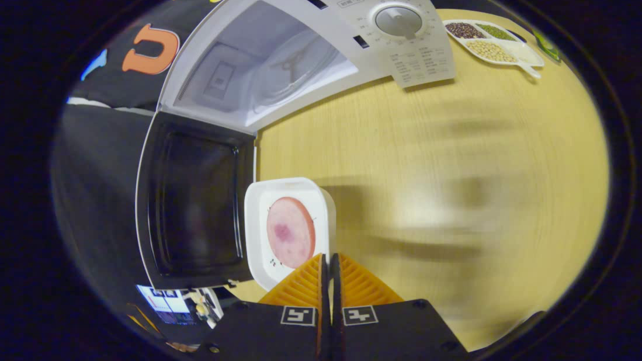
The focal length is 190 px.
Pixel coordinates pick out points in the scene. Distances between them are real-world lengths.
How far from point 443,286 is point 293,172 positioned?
31.0 cm

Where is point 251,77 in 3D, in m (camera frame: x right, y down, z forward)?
(-0.183, -0.306, 0.396)

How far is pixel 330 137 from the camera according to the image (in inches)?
11.38

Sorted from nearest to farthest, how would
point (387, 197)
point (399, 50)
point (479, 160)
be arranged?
point (399, 50), point (479, 160), point (387, 197)

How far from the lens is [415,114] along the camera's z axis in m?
0.206

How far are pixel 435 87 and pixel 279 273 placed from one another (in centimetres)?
33.7

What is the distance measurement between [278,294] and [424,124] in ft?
0.799

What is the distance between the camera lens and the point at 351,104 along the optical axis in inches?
10.64

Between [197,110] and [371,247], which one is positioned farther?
[197,110]

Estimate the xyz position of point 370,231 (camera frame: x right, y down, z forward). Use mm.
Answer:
(64, 76, 230)

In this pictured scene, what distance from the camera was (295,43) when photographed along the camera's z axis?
12.27 inches

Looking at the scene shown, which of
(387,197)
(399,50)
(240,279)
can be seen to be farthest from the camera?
(240,279)

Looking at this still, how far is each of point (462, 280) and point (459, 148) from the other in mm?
178

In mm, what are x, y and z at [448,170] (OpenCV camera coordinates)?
(144, -14, 177)

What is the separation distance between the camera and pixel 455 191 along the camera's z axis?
0.169 m

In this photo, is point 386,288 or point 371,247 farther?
point 371,247

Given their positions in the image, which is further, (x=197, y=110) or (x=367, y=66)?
(x=197, y=110)

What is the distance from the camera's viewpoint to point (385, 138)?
9.11 inches

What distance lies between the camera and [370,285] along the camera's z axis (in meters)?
0.094

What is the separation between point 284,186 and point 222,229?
0.705 ft

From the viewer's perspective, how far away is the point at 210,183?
1.048 feet

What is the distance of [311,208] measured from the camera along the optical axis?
0.180 m

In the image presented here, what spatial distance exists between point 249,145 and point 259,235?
10.16 inches
